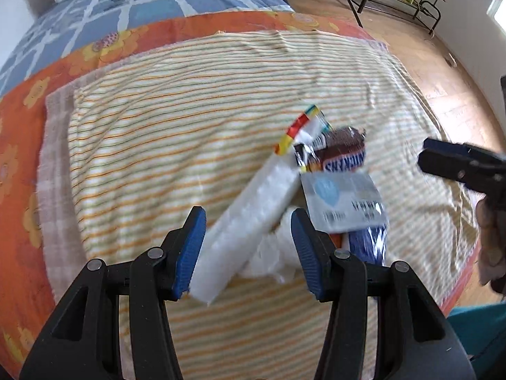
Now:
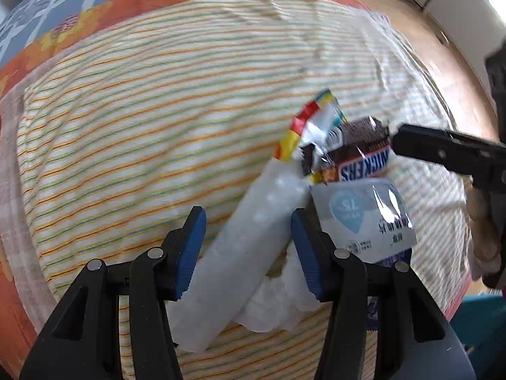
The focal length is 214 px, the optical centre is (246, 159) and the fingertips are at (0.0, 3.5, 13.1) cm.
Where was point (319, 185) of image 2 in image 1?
[306, 173]
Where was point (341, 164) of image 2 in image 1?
[325, 161]
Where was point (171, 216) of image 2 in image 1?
[198, 191]
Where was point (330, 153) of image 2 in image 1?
[316, 151]
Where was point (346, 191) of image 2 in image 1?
[328, 178]
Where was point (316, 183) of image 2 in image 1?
[304, 171]
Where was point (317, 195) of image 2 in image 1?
[305, 179]
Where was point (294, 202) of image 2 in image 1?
[287, 183]
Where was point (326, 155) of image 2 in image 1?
[313, 153]
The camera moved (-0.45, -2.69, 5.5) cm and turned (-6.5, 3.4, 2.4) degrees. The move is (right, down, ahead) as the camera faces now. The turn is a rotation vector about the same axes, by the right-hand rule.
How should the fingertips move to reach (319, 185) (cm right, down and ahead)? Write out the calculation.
Match in image 1: (306, 173)
Lens distortion: small
Without the rotation = (306, 173) rotated by (6.5, -3.4, -2.4) degrees = (293, 146)
Shift in y = 146 − 185 = -39 px
Pixels from centre = 146 − 159 = -13 px
Depth = (focal length × move down − pixels from centre × move ahead) ÷ shift = (214 × (-2.69) − (-13) × 5.5) ÷ (-39) = (-575.66 − (-71.5)) ÷ (-39) = -504.16 ÷ (-39) = 12.9 cm
Right of the camera ≈ 4.6 cm
Down from the camera ≈ 1.7 cm
Offset = (right, down, depth) − fingertips = (4.6, 1.7, 12.9) − (0.0, 3.5, 13.1) = (4.6, -1.8, -0.2) cm
If I closed now, would that point be between the fingertips? no
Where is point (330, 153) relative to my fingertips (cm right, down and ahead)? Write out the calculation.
Match in image 1: (316, 151)
Lens distortion: small
Without the rotation = (316, 151) rotated by (6.5, -3.4, -2.4) degrees = (302, 124)
Shift in y = 124 − 153 = -29 px
Pixels from centre = 124 − 159 = -35 px
Depth = (focal length × move down − pixels from centre × move ahead) ÷ shift = (214 × (-2.69) − (-35) × 5.5) ÷ (-29) = (-575.66 − (-192.5)) ÷ (-29) = -383.16 ÷ (-29) = 13.2 cm
Right of the camera ≈ 5.4 cm
Down from the camera ≈ -0.4 cm
Offset = (right, down, depth) − fingertips = (5.4, -0.4, 13.2) − (0.0, 3.5, 13.1) = (5.4, -3.9, 0.1) cm
If I closed now, would that point be between the fingertips? no
